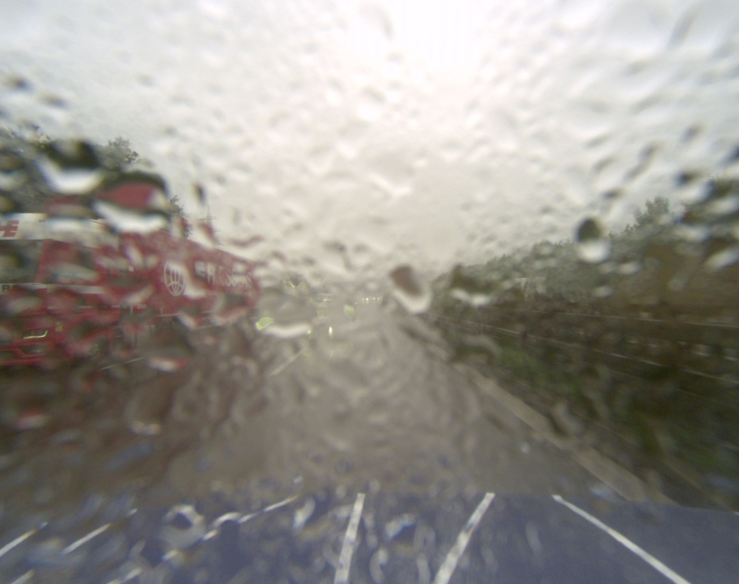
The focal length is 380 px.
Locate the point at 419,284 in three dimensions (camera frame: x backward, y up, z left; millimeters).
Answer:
(-33776, 663, -4355)

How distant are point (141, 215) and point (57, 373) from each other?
2784 centimetres

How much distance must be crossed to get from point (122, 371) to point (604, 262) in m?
55.6

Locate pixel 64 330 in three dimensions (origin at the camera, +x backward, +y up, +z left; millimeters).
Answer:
(-8606, -900, 7040)

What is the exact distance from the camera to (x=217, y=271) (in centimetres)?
1737

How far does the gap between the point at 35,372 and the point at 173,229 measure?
86.3ft

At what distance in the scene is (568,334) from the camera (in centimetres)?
600

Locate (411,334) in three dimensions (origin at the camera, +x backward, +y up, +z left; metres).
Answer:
(-16.46, -1.87, -1.78)

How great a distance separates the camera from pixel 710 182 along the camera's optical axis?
35.0 meters

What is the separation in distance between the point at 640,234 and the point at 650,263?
23.5 ft

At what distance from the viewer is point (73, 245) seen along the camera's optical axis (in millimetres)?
9070

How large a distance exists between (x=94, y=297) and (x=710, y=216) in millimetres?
43583

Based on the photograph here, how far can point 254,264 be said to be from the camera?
2292 cm

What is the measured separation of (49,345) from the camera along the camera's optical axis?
27.1 feet

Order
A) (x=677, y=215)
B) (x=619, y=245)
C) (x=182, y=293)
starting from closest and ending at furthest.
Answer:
1. (x=182, y=293)
2. (x=677, y=215)
3. (x=619, y=245)

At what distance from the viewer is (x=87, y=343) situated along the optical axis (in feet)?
30.0

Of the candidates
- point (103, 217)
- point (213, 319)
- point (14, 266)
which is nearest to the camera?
point (14, 266)

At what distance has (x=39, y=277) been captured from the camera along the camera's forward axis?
8.31 metres

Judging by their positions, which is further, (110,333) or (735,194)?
(735,194)

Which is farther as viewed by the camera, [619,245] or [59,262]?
[619,245]

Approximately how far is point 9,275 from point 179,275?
16.1ft

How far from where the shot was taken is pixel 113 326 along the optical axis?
33.4 ft

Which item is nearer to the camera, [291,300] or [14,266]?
[14,266]
